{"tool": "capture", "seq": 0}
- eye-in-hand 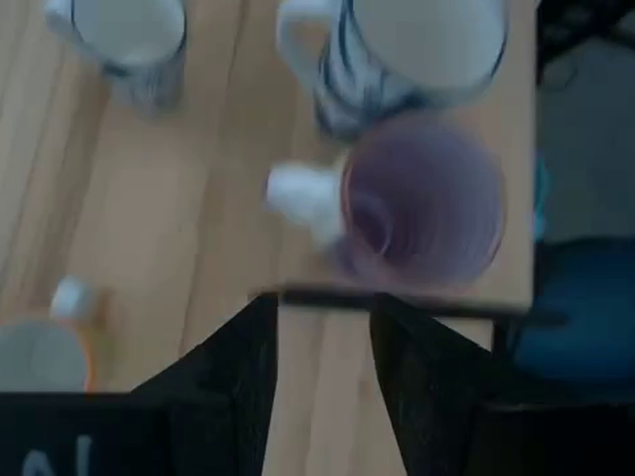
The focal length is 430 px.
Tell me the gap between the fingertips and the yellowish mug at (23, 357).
Estimated at 10.8 inches.
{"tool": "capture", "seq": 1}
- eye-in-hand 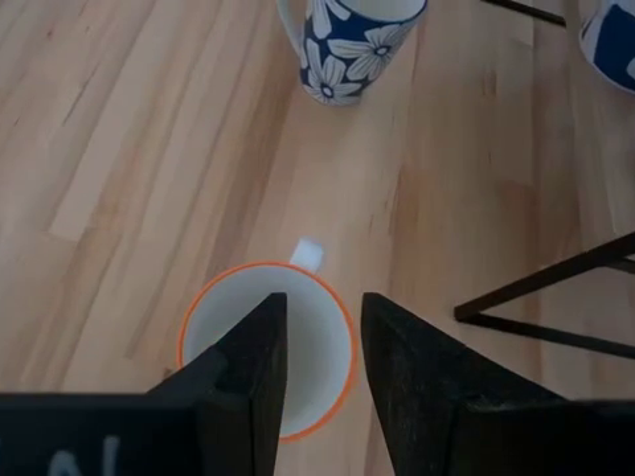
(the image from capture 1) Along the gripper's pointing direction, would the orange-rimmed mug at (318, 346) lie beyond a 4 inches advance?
no
